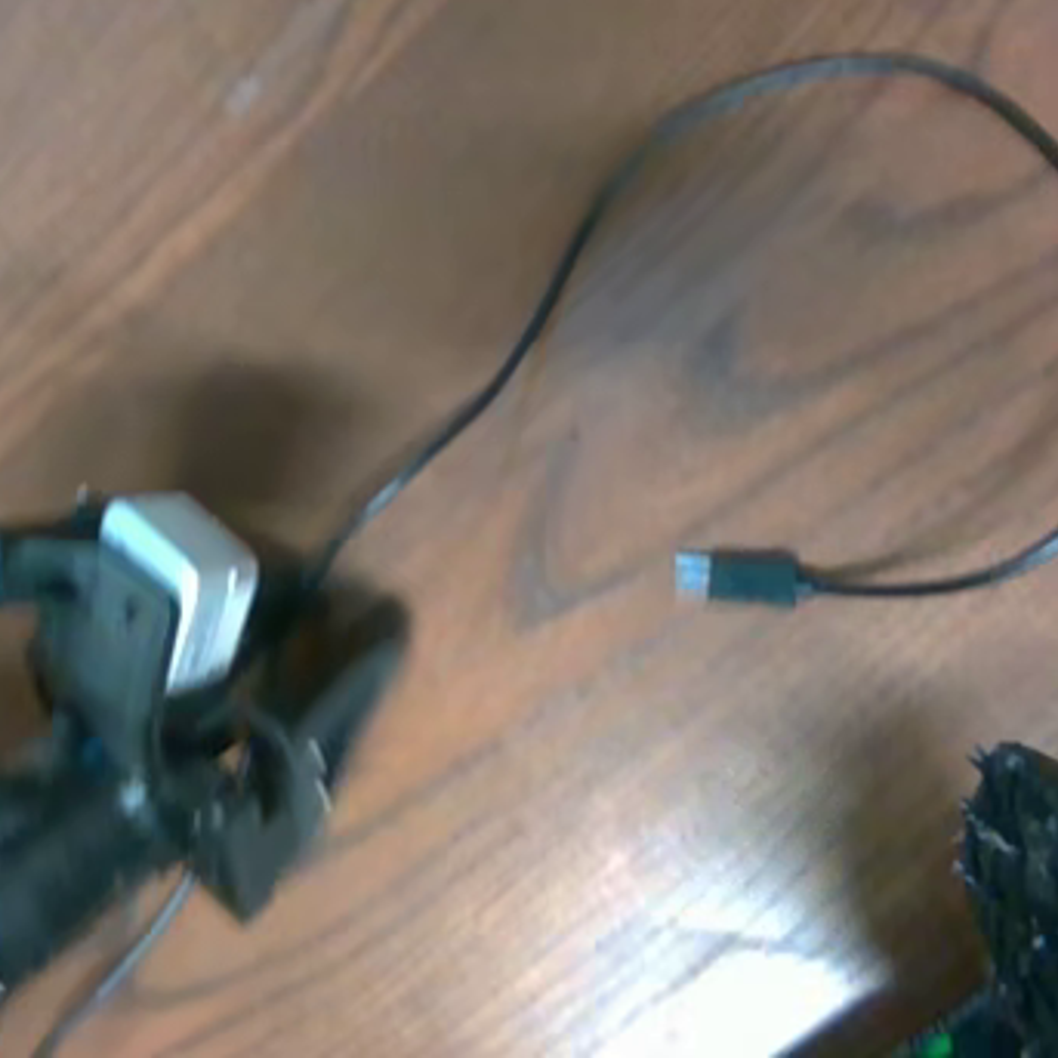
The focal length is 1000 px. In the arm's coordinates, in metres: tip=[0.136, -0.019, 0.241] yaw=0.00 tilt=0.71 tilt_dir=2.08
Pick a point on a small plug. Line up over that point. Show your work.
Small plug: at (717, 575)
Where the gripper would land: (743, 736)
Offset right in the picture ≈ -0.006 m
Offset up in the picture ≈ 0.053 m
Picture right, in the arm's axes = (cos(yaw), sin(yaw)) = (cos(0.00), sin(0.00)) = (1.000, 0.000)
Picture up, in the arm's axes = (-sin(yaw), cos(yaw)) = (0.000, 1.000)
Move = offset right * picture right + offset up * picture up = -0.006 * (1.000, 0.000) + 0.053 * (0.000, 1.000) = (-0.006, 0.053) m
Target = tip + move = (0.136, -0.019) + (-0.006, 0.053) = (0.130, 0.034) m
Length of the move = sqrt((-0.006)^2 + 0.053^2) = 0.053 m
Lined up already (within 0.02 m)? 0.053 >= 0.02, so no
